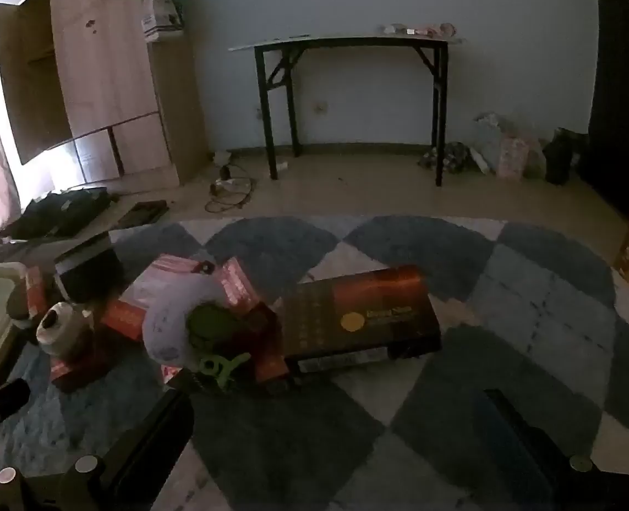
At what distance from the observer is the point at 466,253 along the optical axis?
0.312 meters

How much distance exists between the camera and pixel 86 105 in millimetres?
1665

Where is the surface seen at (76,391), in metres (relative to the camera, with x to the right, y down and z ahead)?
(-0.223, 0.117, 0.249)

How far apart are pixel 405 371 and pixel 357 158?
1.892 m

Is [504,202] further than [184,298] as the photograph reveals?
Yes

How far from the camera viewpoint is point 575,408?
0.172 m

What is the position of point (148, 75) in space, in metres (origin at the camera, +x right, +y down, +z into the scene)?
(-0.889, -0.998, 1.551)

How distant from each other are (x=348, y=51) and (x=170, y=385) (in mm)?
1989

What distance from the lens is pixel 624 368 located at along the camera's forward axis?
0.183 meters

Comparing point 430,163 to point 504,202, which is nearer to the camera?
point 504,202

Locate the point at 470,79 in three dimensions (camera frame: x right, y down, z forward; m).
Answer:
(0.863, -1.033, 1.671)

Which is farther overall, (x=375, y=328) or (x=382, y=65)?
(x=382, y=65)

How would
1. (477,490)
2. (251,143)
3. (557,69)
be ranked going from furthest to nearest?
(251,143), (557,69), (477,490)

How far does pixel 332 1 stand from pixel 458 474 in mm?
2069

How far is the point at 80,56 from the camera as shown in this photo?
4.849 ft

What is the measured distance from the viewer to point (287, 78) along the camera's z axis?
1.828 metres

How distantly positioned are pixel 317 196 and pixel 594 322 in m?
1.474

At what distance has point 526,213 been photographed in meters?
1.437

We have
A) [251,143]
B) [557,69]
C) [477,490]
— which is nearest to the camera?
[477,490]

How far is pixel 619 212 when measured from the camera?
1.400 meters

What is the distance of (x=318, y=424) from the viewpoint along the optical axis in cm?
20.8

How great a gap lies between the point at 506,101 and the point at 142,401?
2.179 metres

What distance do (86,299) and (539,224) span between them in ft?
5.414
